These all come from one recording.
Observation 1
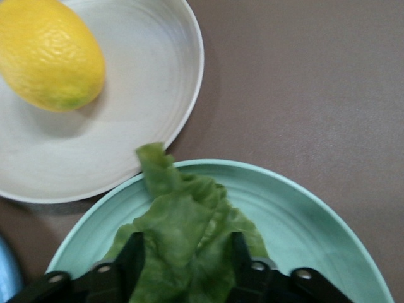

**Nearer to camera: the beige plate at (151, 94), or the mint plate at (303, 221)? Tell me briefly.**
The mint plate is nearer the lens.

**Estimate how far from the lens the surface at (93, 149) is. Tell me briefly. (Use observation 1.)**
Somewhere near 179 mm.

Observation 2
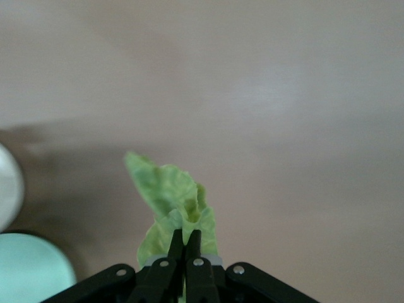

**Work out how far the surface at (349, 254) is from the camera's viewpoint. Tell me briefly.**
It's 492 mm away.

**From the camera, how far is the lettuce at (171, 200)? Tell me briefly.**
I'd say 156 mm.

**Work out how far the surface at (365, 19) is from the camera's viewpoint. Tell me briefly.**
It's about 442 mm away.

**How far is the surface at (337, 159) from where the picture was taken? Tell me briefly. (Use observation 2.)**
I'd say 467 mm.

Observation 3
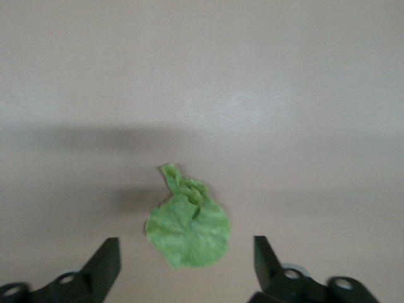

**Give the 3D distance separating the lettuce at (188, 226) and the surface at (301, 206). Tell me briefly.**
~158 mm

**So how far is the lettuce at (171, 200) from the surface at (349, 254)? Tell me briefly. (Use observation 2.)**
Close to 495 mm.

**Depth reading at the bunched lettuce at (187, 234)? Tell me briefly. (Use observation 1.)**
Estimated at 142 mm.

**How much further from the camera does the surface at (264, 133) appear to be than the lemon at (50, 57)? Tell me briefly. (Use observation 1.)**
Estimated 39 mm.

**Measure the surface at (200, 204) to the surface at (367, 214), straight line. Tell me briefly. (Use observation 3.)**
Around 242 mm.

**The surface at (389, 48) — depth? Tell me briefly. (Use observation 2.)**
Around 451 mm.

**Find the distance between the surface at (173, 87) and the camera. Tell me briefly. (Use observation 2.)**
Close to 429 mm.

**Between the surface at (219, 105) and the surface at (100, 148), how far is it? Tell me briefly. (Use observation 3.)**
The distance is about 159 mm.

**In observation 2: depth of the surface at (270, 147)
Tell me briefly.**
About 455 mm from the camera.

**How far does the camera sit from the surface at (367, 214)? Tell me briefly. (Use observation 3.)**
It's roughly 347 mm from the lens.

